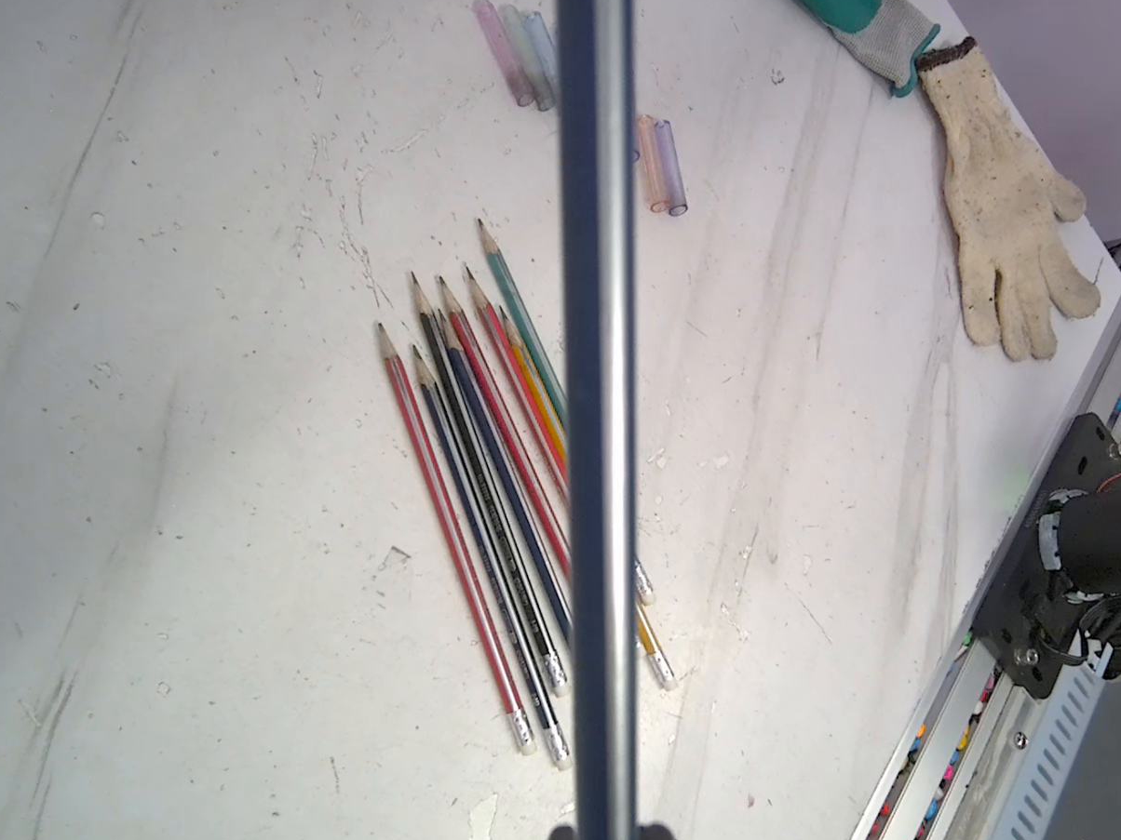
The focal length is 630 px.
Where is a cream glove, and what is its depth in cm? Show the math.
Pixel: (1006, 192)
Opposite edges: (987, 63), (1043, 358)
Span in the image = √((1043 − 987)² + (358 − 63)²) = 300 px
True span ≈ 20.4 cm
Distance from the camera = focal length × true span / span in the image = 630 × 20.4 / 300 = 42.8 cm
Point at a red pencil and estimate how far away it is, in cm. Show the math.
Pixel: (392, 358)
Opposite edges: (379, 323), (530, 753)
Span in the image = √((530 − 379)² + (753 − 323)²) = 456 px
True span ≈ 18.7 cm
Distance from the camera = focal length × true span / span in the image = 630 × 18.7 / 456 = 25.8 cm
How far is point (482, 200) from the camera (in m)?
0.300
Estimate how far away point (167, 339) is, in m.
0.242
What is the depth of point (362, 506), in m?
0.262
